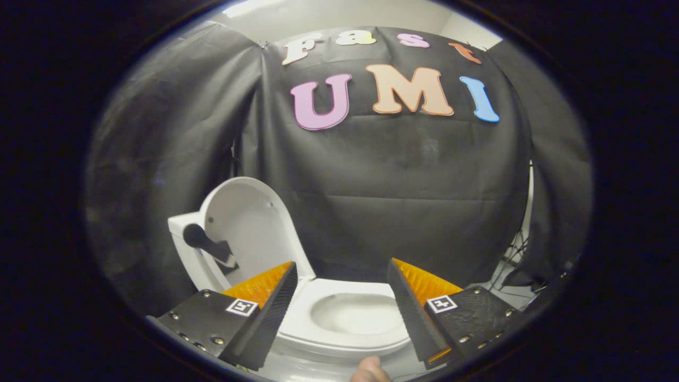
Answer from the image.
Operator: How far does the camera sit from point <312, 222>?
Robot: ~79.7 centimetres.
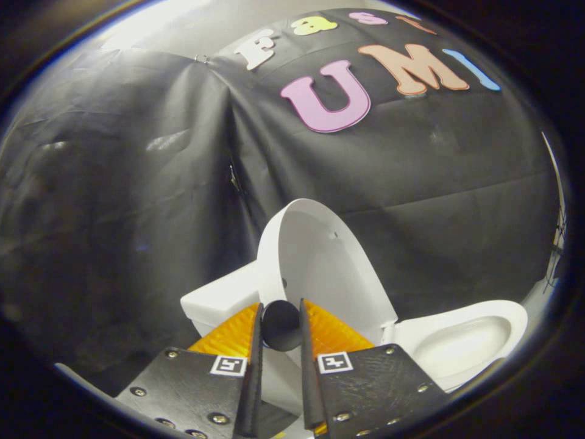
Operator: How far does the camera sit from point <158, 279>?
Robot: ~41.2 centimetres.
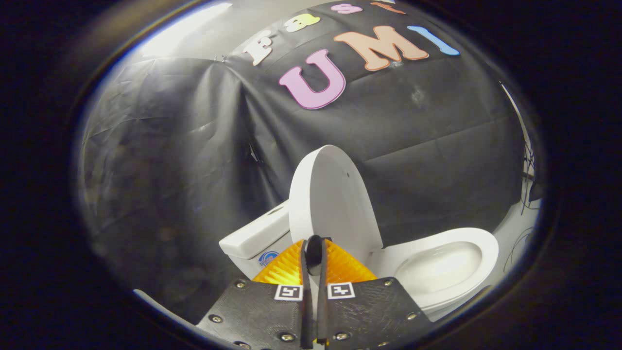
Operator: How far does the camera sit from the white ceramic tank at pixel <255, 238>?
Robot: ~23.6 centimetres.
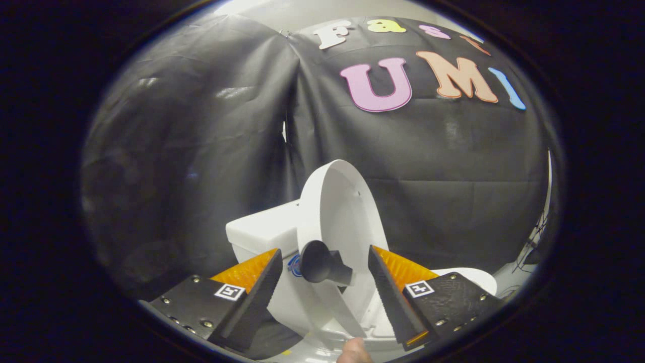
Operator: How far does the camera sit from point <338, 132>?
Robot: ~74.2 centimetres.
